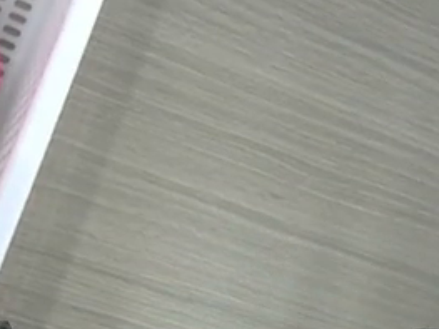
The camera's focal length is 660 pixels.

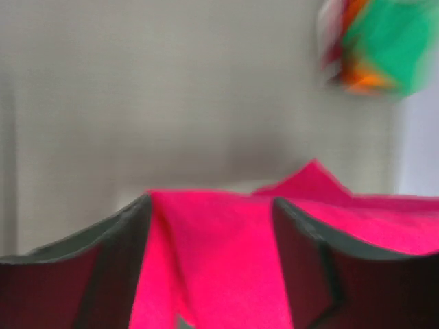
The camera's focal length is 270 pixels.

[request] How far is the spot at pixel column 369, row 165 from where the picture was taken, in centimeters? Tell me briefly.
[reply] Approximately 70.0 cm.
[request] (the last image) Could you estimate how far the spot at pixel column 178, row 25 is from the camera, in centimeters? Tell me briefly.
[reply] Approximately 47.9 cm.
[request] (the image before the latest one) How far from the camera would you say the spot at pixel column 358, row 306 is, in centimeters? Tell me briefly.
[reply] Estimated at 43.9 cm.
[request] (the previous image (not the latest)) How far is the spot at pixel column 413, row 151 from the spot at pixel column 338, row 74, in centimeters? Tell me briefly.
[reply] About 7.8 cm apart.
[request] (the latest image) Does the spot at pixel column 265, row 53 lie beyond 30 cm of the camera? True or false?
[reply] True.
